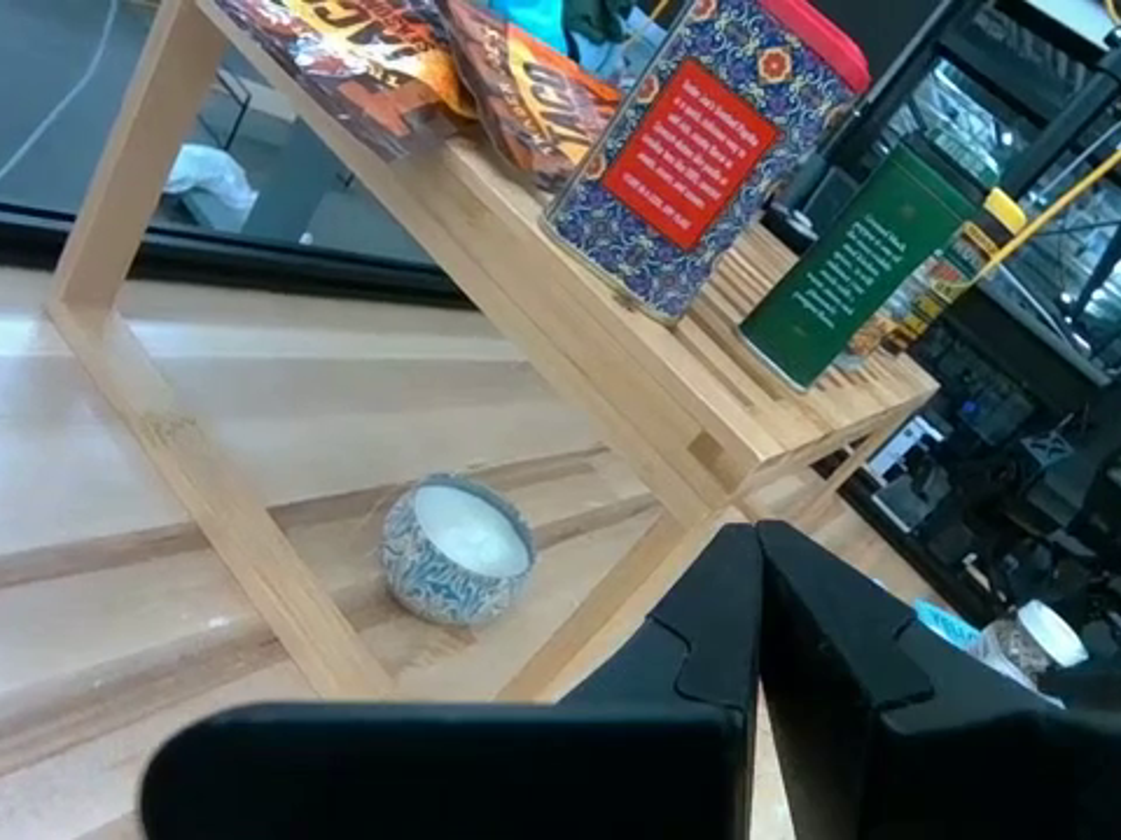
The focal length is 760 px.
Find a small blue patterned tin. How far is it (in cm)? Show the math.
Position in the image: (734, 106)
Opposite edges: (635, 85), (769, 194)
Span in pixels = √((769 - 635)² + (194 - 85)²) = 173 px
Actual span ≈ 4.3 cm
Distance = focal length · actual span / span in pixels = 760 · 4.3 / 173 = 18.9 cm
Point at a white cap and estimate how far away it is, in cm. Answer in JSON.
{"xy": [1045, 626], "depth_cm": 46.6}
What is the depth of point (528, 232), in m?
0.194
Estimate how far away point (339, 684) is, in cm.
25.5
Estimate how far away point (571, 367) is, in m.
0.194
